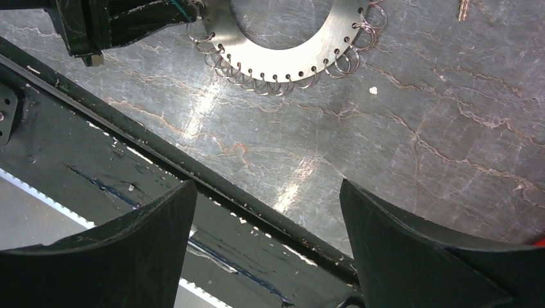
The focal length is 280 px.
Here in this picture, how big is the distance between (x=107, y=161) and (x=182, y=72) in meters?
0.13

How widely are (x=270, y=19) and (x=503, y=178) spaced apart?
0.25 m

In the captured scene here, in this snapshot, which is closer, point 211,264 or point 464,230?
point 464,230

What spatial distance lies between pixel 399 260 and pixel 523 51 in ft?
0.76

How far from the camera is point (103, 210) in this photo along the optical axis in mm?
316

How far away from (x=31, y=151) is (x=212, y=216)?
0.709 ft

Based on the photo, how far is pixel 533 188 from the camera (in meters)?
0.24

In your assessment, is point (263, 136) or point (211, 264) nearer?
point (263, 136)

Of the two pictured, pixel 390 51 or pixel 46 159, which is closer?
pixel 390 51

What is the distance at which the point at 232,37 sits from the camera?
9.49 inches

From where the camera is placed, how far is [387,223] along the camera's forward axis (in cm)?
9.0

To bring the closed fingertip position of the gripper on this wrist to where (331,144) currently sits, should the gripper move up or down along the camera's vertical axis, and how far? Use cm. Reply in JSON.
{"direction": "up", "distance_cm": 2.7}

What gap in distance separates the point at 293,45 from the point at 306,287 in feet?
0.84

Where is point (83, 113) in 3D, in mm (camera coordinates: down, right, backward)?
(-43, -198, -289)

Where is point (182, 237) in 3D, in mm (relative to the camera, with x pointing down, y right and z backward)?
(38, -41, -126)

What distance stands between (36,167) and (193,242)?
0.652ft

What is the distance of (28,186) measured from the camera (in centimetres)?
32.3

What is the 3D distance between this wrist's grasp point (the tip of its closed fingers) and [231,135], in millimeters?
131

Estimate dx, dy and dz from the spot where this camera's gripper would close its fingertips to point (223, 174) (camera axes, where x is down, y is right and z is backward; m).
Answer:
(0.003, -0.047, -0.135)

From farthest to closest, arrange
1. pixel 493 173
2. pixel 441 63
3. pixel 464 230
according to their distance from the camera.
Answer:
pixel 464 230, pixel 493 173, pixel 441 63

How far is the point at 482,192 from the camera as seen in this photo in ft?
0.82

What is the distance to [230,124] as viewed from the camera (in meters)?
0.27

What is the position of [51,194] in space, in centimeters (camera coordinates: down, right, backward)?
(4.6, -25.7, -32.0)

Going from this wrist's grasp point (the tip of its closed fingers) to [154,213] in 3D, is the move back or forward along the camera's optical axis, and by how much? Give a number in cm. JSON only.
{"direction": "back", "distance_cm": 5.0}

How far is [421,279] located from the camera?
7.0cm

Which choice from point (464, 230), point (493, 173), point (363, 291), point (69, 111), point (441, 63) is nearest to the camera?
point (363, 291)

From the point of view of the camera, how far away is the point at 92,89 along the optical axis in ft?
0.91
